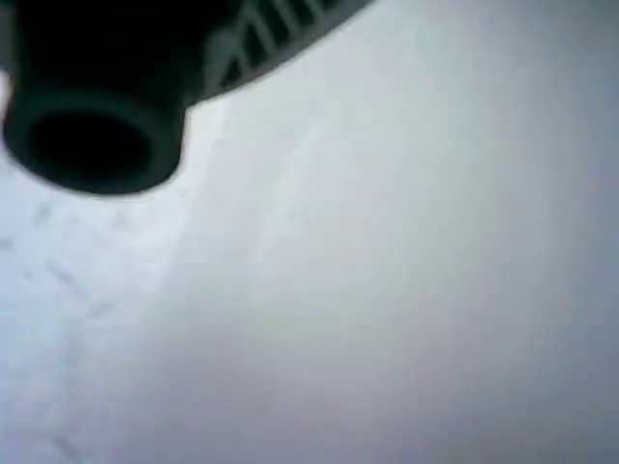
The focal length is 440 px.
**Work out how far the spot at pixel <365, 37> is from the camera's viewpoint. Answer in centimeters. No need to be exact. Reply in plain English.**
From the viewpoint of this photo, the spot at pixel <365, 37> is 19 cm away.

**Work out how far the spot at pixel <590, 44> is from the camera's viewpoint. Answer in centimeters. No need to be exact. Reply in plain English.**
From the viewpoint of this photo, the spot at pixel <590, 44> is 20 cm away.

**Work out how far the spot at pixel <585, 21> is from the camera's viewpoint. Answer in centimeters. No need to be exact. Reply in plain English.**
From the viewpoint of this photo, the spot at pixel <585, 21> is 20 cm away.

**What's the spatial distance between the spot at pixel <365, 37> and the spot at pixel <585, 21>, in centimeters? No need to be exact. Reply in plain English.**
The spot at pixel <365, 37> and the spot at pixel <585, 21> sit about 10 cm from each other.

